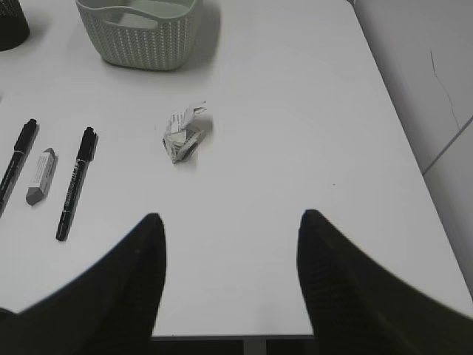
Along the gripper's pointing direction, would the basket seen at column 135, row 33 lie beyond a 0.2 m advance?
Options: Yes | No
Yes
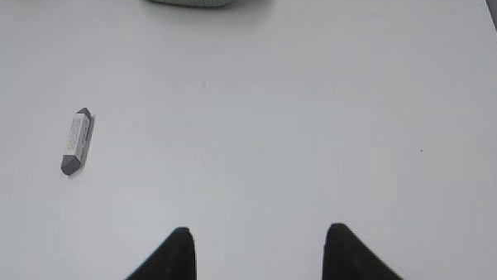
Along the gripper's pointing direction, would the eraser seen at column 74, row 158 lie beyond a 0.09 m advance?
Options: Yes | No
Yes
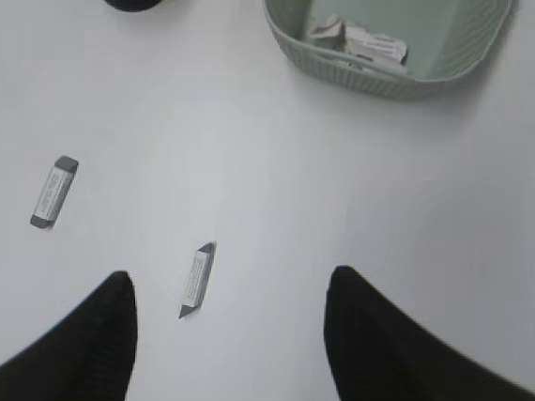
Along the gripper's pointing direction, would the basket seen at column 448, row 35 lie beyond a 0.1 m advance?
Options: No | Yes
Yes
